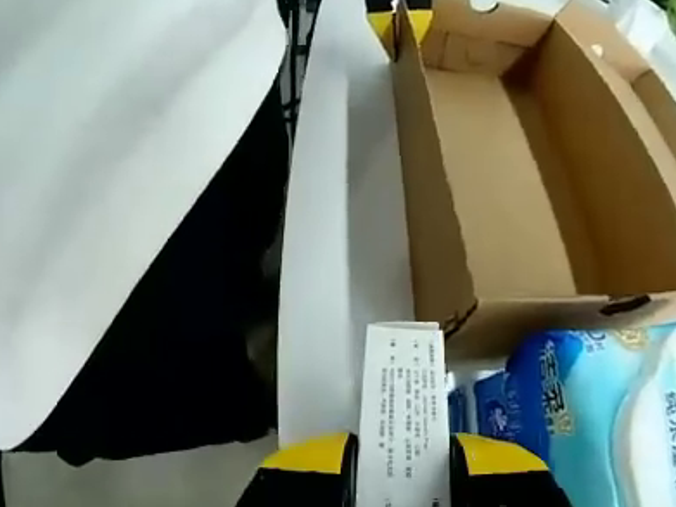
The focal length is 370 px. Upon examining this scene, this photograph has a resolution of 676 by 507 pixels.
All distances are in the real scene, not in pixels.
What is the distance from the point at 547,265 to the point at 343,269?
0.470 ft

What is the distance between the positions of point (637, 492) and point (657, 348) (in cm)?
5.0

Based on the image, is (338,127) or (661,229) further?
(338,127)

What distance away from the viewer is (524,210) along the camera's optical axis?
249 millimetres

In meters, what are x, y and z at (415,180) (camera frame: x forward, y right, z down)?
(0.219, 0.047, -0.045)

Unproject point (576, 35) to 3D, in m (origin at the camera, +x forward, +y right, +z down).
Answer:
(0.266, 0.233, -0.232)

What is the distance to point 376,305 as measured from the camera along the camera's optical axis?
0.214m

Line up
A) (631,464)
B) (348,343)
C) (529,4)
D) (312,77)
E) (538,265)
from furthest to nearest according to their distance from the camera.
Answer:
(529,4), (312,77), (538,265), (348,343), (631,464)

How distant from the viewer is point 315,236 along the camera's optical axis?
23.6 centimetres

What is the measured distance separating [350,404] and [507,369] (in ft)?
0.303

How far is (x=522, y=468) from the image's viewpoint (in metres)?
0.072

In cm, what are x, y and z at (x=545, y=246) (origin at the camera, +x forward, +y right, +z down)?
(23.5, 14.9, -0.7)

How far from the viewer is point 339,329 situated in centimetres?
20.7

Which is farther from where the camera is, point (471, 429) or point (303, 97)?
point (303, 97)

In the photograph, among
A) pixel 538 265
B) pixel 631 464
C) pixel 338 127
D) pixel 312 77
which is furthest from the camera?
pixel 312 77

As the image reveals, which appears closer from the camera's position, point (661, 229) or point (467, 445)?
point (467, 445)

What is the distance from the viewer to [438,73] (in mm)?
323

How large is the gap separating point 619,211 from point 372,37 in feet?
1.027

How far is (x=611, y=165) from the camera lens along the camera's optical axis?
21.1 centimetres

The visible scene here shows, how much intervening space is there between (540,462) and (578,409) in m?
0.023

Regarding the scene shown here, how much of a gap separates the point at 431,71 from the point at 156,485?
118.1 cm

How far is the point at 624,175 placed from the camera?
19.8cm

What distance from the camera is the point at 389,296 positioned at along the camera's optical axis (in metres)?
0.217
